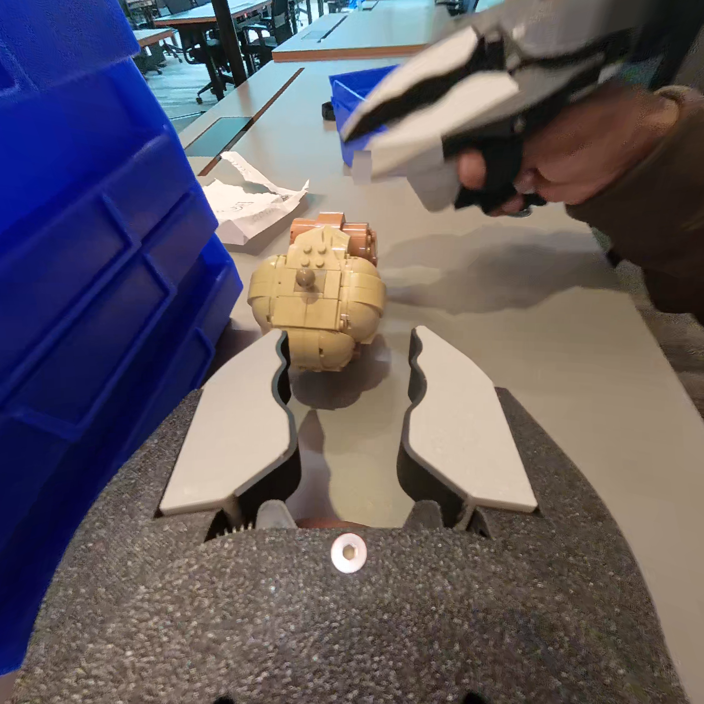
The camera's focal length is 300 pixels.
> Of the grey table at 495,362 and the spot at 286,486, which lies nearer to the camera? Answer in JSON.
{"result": "spot at 286,486"}
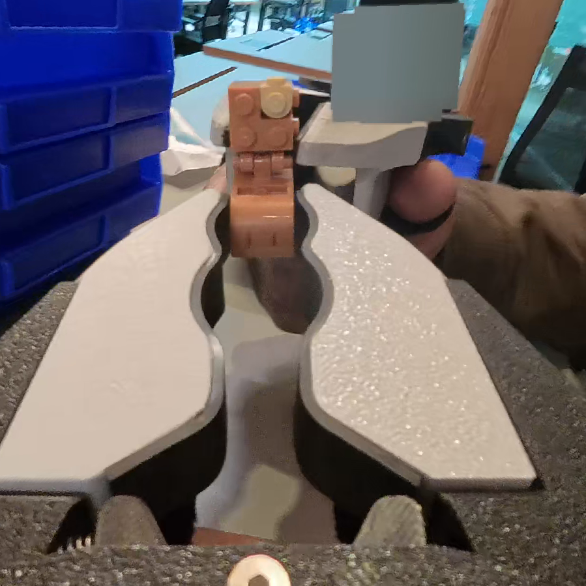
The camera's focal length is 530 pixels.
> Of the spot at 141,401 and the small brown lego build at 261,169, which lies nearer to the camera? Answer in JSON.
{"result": "spot at 141,401"}
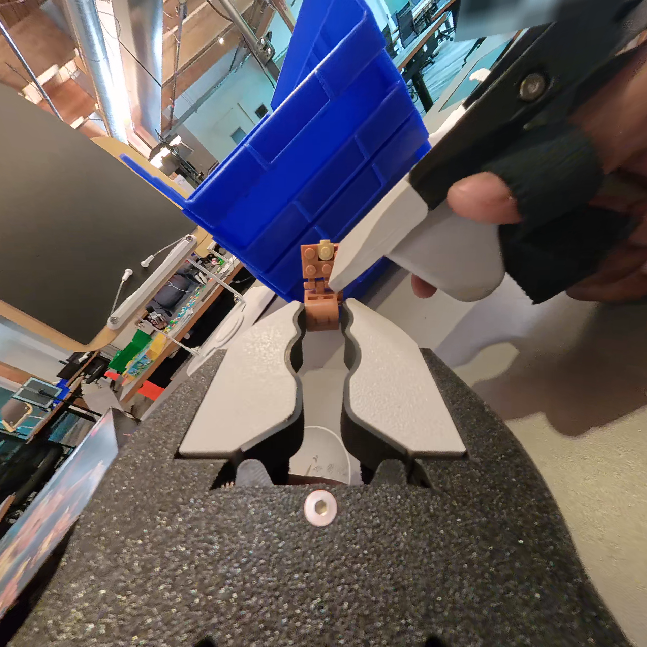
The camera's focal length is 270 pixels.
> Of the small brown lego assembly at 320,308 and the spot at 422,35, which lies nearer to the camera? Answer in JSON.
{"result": "small brown lego assembly at 320,308"}
